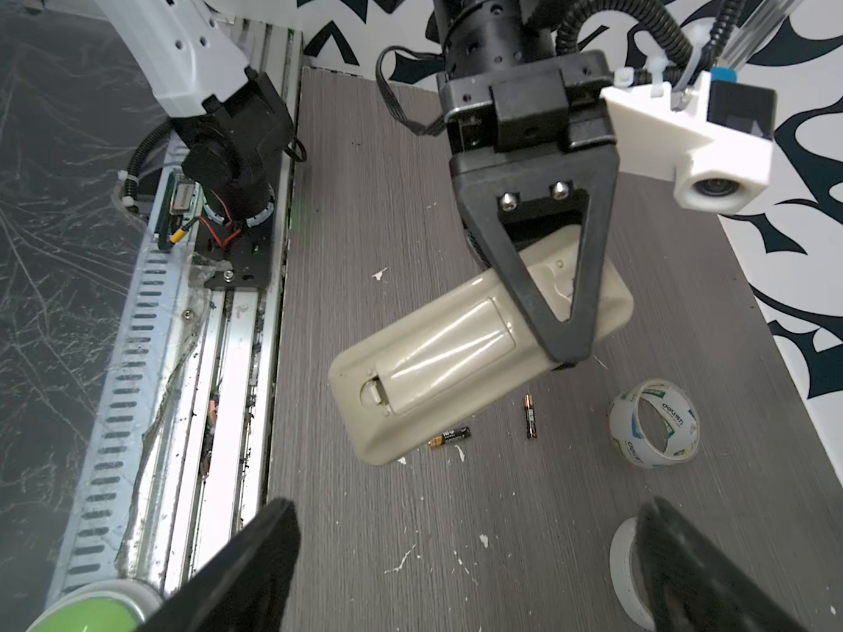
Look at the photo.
Prompt: How far to the left or right of where the gripper is pointing is the remote control at (437, 358), in mm?
Response: left: 12 mm

Prompt: How much approach distance remains between the fingertips and the remote control at (437, 358), in mm?
Response: about 77 mm

